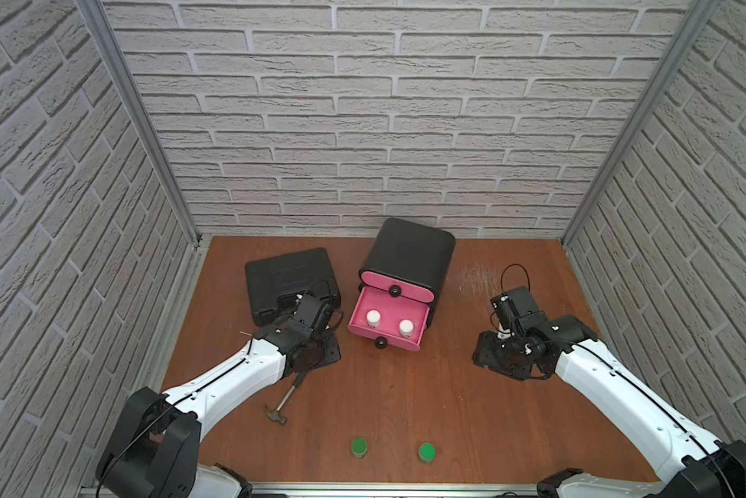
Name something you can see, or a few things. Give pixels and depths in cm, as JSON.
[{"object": "black plastic tool case", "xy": [266, 280], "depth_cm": 105.6}]
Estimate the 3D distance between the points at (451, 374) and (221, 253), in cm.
76.2
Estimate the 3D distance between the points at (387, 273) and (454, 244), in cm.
22.8
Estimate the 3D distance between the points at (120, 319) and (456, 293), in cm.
84.7
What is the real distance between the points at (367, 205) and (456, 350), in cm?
49.5
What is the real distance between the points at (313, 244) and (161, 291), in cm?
44.8
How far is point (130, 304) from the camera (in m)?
0.94
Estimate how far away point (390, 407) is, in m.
0.90
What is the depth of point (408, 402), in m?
0.90
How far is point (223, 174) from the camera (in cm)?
109.4
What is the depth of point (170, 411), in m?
0.46
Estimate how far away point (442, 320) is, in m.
1.04
